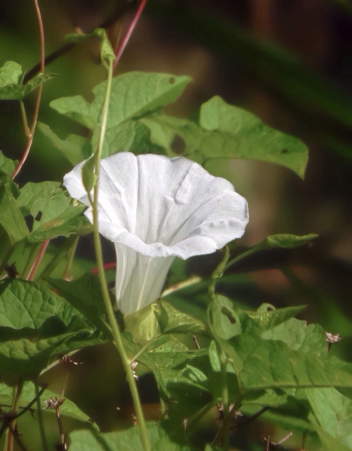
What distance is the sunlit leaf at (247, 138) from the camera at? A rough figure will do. 0.23 m
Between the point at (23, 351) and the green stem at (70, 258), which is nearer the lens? The point at (23, 351)
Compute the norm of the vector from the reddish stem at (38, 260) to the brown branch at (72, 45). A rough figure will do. 0.07 m
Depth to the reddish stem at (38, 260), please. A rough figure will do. 0.23 m
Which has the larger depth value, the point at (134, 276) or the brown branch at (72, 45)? The brown branch at (72, 45)
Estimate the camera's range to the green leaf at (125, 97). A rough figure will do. 0.24 m
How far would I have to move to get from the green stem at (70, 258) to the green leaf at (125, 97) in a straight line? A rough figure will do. 0.05 m
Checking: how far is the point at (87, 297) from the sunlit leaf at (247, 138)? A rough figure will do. 0.08 m
